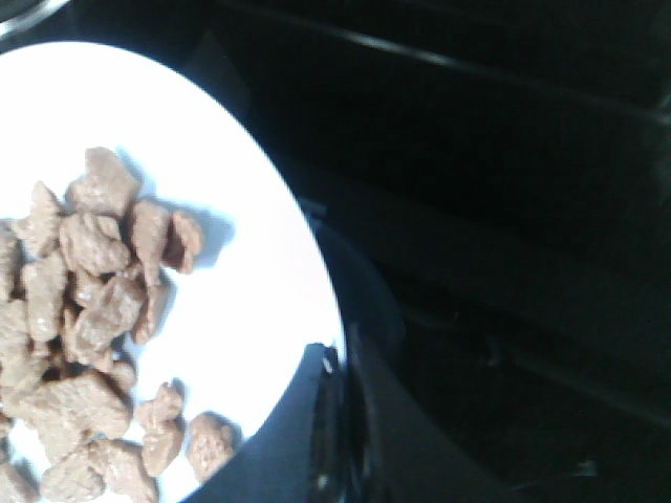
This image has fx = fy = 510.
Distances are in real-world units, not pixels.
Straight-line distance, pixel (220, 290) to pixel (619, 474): 14 cm.
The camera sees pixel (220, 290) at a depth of 14 cm.
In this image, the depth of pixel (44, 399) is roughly 15 cm.
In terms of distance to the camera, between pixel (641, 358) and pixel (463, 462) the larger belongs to pixel (641, 358).
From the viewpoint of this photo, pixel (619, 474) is 17 cm away.
